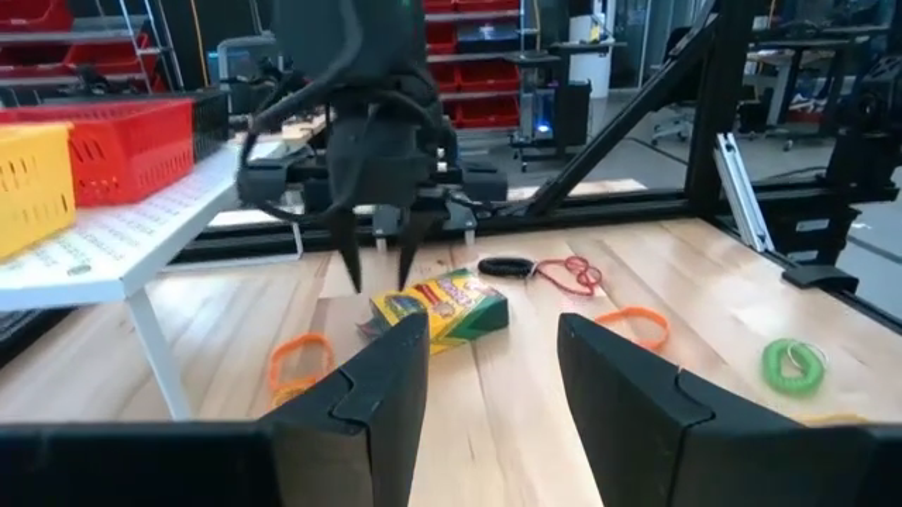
The gripper is lined up with the yellow basket seen at (x=35, y=169) once it moves twenty-three centimetres to the left and two centimetres up.
The lateral and vertical move bringing the gripper in line with the red basket seen at (x=133, y=135) is twenty-two centimetres to the left and three centimetres up.
Along the tool axis, the red basket seen at (x=133, y=135) sits beyond the tool tip by twenty-one centimetres.
